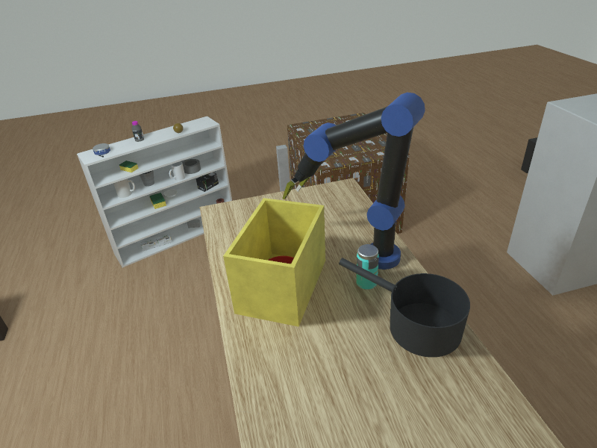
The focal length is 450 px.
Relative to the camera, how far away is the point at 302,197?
1843 mm

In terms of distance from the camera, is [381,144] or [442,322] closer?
[442,322]

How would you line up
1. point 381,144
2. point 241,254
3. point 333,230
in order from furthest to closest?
1. point 381,144
2. point 333,230
3. point 241,254

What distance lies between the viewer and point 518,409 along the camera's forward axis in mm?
1036

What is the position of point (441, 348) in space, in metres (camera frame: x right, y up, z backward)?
(0.364, -0.316, -1.146)

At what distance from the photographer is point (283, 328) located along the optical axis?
1.275 metres

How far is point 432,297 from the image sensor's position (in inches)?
51.07

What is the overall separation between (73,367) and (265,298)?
4.654 feet

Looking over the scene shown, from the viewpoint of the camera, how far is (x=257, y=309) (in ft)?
4.228

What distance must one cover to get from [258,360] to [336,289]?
13.43 inches

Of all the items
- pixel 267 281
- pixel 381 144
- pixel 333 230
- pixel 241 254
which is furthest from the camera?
pixel 381 144

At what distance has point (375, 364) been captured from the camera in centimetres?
115.9

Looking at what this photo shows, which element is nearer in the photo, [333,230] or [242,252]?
[242,252]

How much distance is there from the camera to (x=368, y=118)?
1226 millimetres

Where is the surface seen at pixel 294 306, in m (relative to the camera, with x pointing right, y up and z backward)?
(-0.011, -0.226, -1.233)

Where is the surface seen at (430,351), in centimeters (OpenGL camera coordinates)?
(33.9, -32.6, -115.2)

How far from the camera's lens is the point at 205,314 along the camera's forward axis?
238.9 cm

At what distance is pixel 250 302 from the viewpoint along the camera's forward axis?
128.1 cm

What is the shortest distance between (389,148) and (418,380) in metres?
0.607

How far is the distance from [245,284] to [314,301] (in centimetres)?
23.4

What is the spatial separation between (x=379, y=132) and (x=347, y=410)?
0.715 metres

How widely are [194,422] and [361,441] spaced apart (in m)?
1.116

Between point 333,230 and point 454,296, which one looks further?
point 333,230
